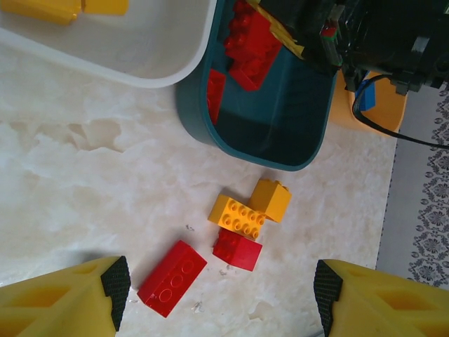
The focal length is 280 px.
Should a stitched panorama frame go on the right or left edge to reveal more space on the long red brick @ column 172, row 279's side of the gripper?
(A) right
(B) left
B
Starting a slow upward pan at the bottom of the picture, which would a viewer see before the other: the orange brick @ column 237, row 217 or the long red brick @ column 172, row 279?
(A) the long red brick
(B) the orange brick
A
